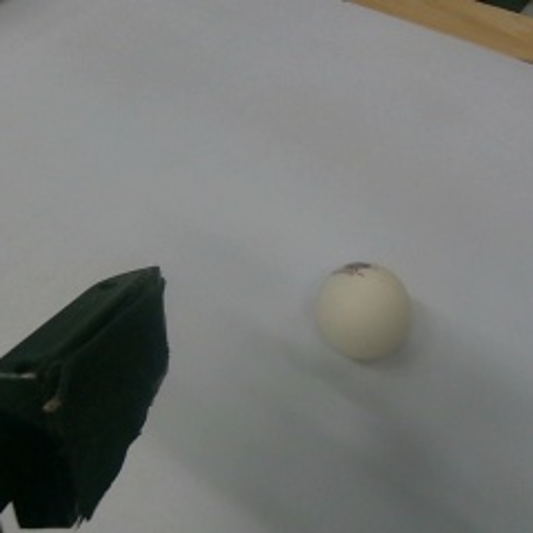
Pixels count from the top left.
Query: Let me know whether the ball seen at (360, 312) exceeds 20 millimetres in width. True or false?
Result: True
